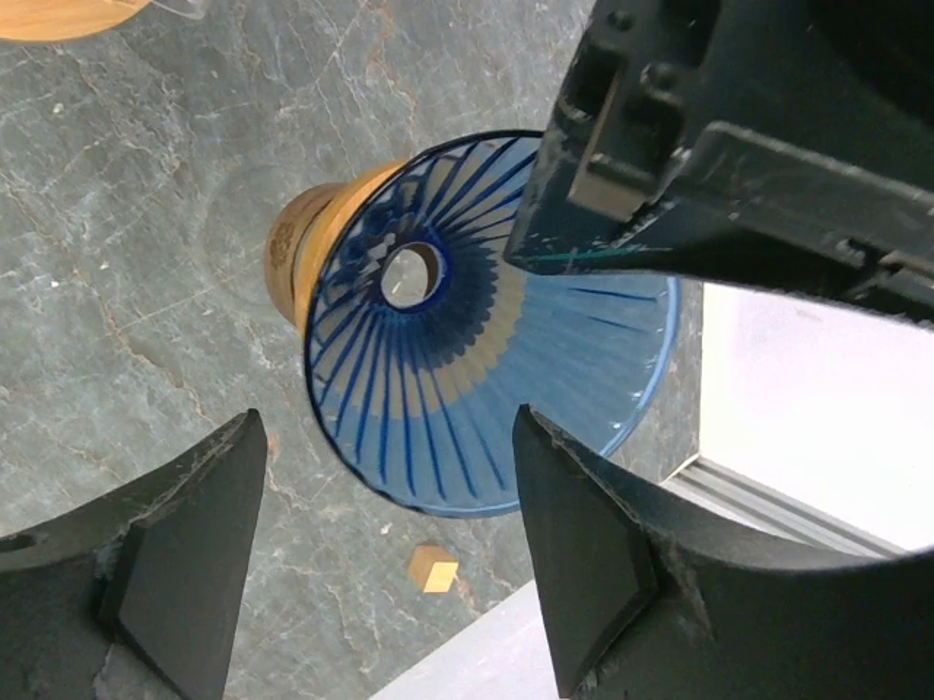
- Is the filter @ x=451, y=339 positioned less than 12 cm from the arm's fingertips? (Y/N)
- Y
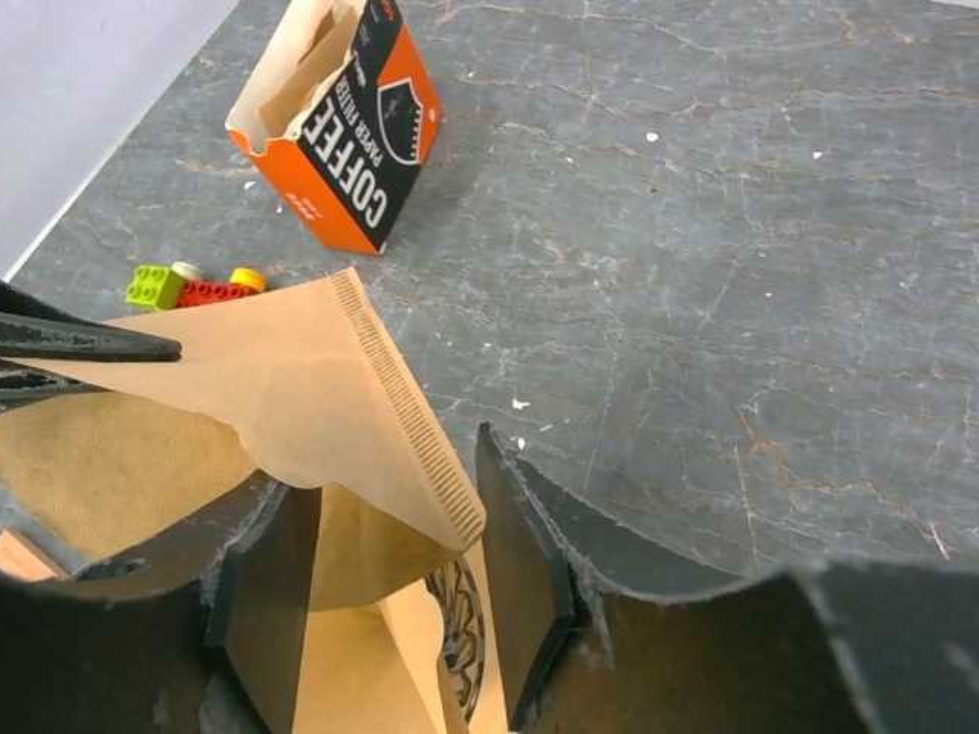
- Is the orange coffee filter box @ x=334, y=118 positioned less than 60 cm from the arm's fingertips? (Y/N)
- Y
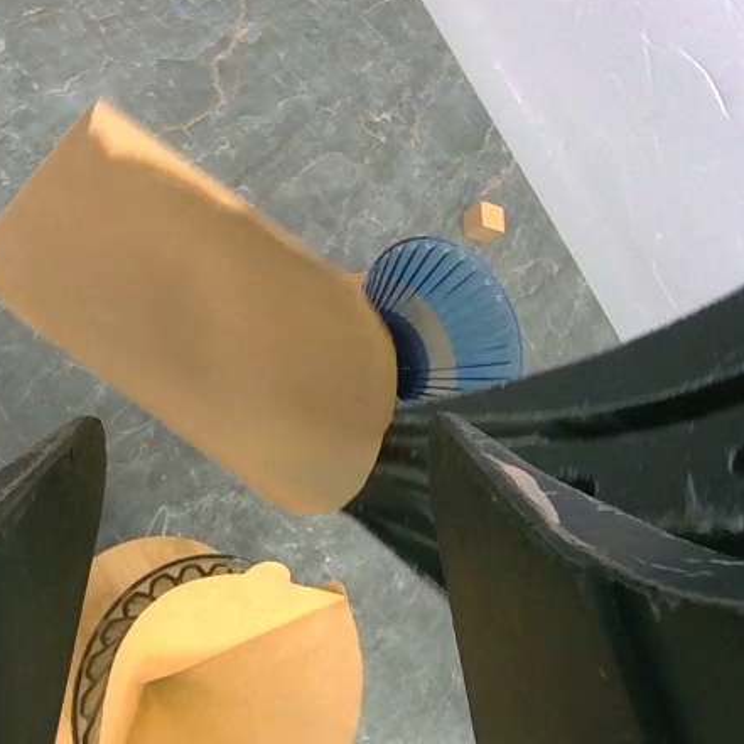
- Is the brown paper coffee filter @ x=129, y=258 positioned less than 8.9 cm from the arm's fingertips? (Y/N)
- Y
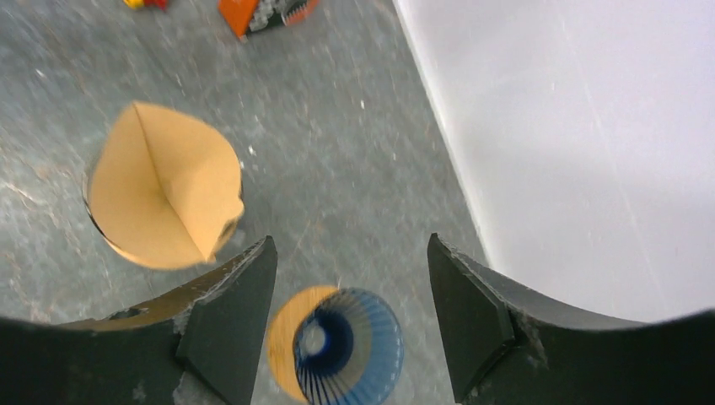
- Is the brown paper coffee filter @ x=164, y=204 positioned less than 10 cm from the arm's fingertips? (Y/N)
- N
